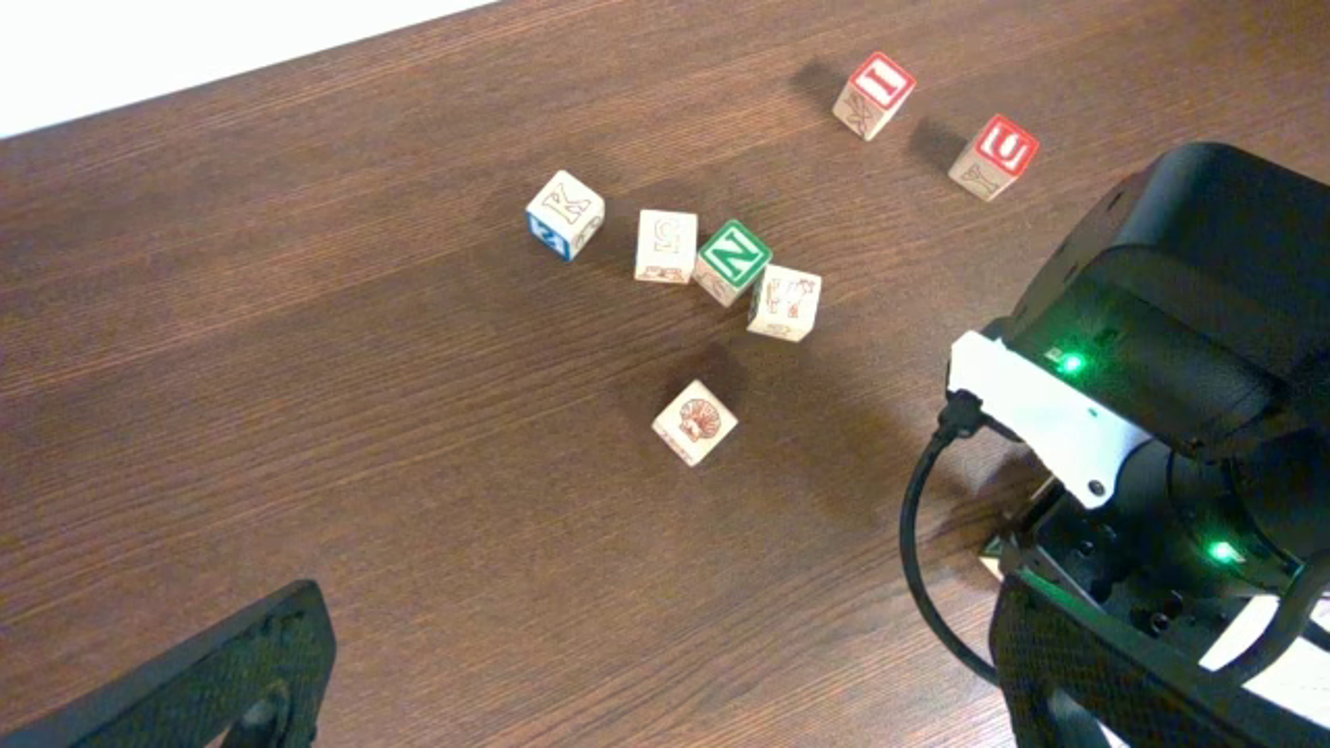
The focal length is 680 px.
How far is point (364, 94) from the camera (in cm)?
39.3
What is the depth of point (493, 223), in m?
0.38
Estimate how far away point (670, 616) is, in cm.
34.3
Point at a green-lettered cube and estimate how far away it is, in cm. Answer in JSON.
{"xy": [736, 256], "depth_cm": 35.8}
